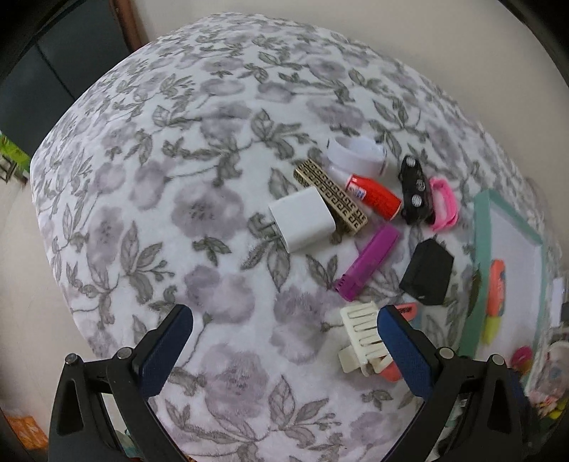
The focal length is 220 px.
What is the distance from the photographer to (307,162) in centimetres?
19.1

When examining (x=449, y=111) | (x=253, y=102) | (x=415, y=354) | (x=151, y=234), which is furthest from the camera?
(x=449, y=111)

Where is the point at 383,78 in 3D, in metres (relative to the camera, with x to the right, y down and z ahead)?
(0.166, -0.275, 0.256)

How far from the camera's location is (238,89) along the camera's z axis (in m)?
0.234

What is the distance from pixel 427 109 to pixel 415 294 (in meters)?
0.292

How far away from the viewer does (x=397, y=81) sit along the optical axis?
25.6 cm

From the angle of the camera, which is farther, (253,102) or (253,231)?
(253,102)

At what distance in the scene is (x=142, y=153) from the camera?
20.7cm

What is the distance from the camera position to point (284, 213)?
0.547ft

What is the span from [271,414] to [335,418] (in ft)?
0.196

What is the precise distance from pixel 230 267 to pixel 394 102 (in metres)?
0.314

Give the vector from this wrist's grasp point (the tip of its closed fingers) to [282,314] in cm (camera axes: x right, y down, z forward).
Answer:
(-0.1, 2.2, 4.2)

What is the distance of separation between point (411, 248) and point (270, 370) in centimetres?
17.4

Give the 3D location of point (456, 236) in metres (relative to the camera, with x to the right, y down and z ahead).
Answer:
(0.200, -0.009, 0.194)

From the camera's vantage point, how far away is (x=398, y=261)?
0.610 ft

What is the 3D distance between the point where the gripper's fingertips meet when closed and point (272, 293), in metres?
0.047

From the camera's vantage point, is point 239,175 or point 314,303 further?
point 239,175

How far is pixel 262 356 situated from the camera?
16.3 centimetres

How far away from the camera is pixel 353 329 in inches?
5.63

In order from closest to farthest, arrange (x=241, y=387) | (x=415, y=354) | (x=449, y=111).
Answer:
(x=415, y=354) < (x=241, y=387) < (x=449, y=111)

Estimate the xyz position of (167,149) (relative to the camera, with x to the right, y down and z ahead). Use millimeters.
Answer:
(-133, -108, 208)

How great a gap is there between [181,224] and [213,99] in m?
0.175

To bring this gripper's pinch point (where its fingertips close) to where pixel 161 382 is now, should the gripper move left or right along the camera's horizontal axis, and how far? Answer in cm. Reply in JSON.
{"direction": "left", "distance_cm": 5.0}

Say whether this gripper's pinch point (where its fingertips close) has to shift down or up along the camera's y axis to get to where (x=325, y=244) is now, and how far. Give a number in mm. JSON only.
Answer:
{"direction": "up", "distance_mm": 35}

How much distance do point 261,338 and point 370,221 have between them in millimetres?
143

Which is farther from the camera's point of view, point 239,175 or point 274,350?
point 239,175

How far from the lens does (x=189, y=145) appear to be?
0.209m
